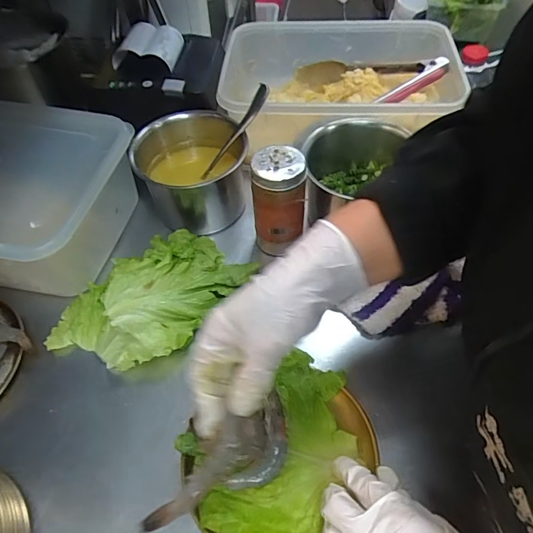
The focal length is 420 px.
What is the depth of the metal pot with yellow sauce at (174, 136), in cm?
54.0
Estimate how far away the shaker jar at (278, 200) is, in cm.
47.4
